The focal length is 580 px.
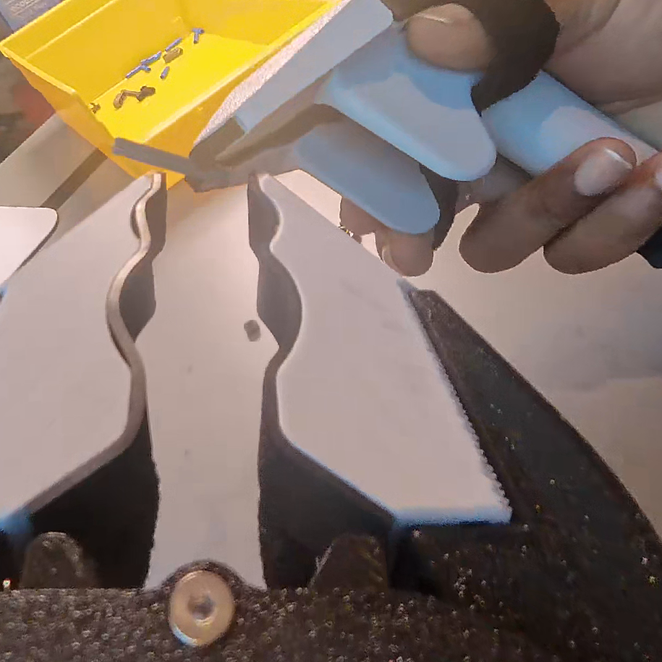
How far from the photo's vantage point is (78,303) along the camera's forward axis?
0.09 metres

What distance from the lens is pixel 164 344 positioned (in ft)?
1.03

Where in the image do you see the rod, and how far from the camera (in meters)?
[145, 151], 0.133 meters

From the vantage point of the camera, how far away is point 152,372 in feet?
1.00

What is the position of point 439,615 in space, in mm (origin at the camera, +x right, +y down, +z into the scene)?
(9, 24, 59)

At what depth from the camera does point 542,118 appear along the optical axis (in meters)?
0.19

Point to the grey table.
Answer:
(576, 409)

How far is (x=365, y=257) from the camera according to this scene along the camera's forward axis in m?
0.11

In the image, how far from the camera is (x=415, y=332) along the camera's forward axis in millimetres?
93

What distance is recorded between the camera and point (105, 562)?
0.24 m

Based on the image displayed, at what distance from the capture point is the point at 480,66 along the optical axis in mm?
158
